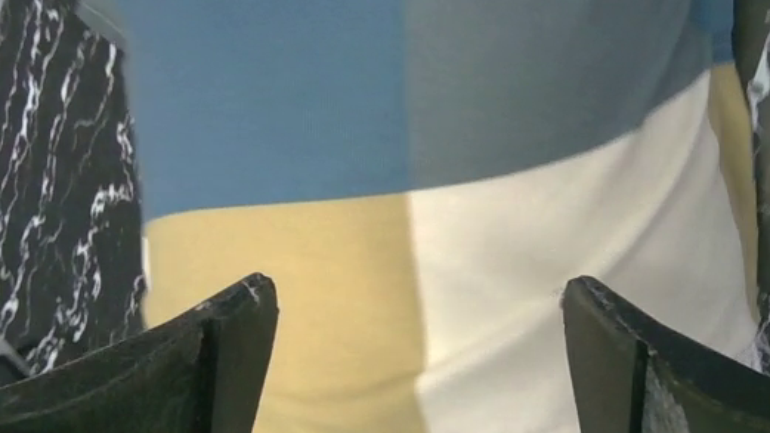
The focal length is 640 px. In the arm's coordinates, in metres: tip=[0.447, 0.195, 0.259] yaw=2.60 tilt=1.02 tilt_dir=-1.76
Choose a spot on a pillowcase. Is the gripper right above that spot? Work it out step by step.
Pillowcase: at (414, 42)
Spot straight below the gripper: (537, 273)
Gap right in the image ≈ -0.035 m
Gap up in the image ≈ 0.079 m
Image right, in the arm's axes = (cos(yaw), sin(yaw)) = (cos(2.60), sin(2.60)) = (-0.857, 0.516)
Image up, in the arm's axes = (-sin(yaw), cos(yaw)) = (-0.516, -0.857)
Move = gap right × image right + gap up × image up = -0.035 × (-0.857, 0.516) + 0.079 × (-0.516, -0.857) = (-0.011, -0.086) m
Target = tip + move = (0.447, 0.195) + (-0.011, -0.086) = (0.436, 0.109) m
Distance to move = √((-0.011)² + (-0.086)²) = 0.087 m
Lined up (within 0.02 m)? 0.087 ≥ 0.02, so no
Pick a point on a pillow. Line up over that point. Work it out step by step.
Pillow: at (414, 322)
Spot straight below the gripper: (537, 273)
Gap right in the image ≈ -0.036 m
Gap up in the image ≈ -0.016 m
Image right, in the arm's axes = (cos(yaw), sin(yaw)) = (cos(2.60), sin(2.60)) = (-0.857, 0.516)
Image up, in the arm's axes = (-sin(yaw), cos(yaw)) = (-0.516, -0.857)
Move = gap right × image right + gap up × image up = -0.036 × (-0.857, 0.516) + (-0.016) × (-0.516, -0.857) = (0.039, -0.005) m
Target = tip + move = (0.447, 0.195) + (0.039, -0.005) = (0.486, 0.190) m
Distance to move = √(0.039² + (-0.005)²) = 0.039 m
Lined up already (within 0.02 m)? 0.039 ≥ 0.02, so no
